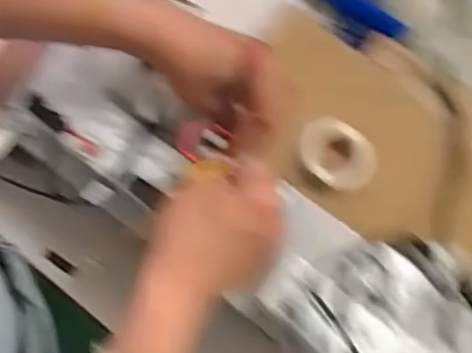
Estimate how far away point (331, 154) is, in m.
0.532
